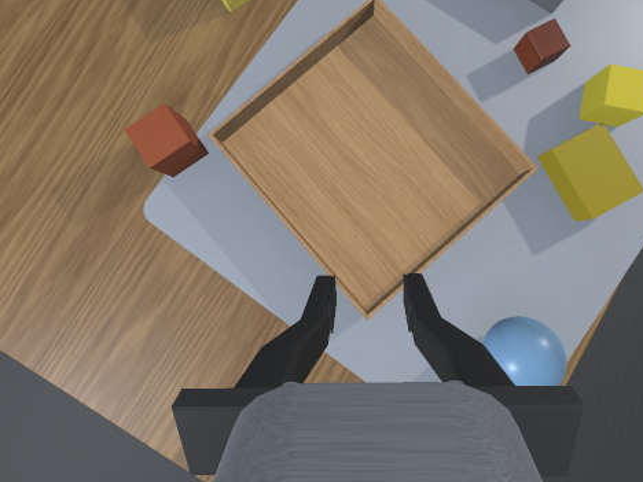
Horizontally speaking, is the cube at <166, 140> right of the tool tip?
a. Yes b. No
b.
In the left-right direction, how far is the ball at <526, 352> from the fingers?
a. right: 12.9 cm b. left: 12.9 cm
a.
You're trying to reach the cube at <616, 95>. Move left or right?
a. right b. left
a.
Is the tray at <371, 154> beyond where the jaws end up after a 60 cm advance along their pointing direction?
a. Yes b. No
b.
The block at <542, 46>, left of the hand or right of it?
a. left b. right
b.
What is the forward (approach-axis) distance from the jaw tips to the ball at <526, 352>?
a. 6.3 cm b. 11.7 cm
b.
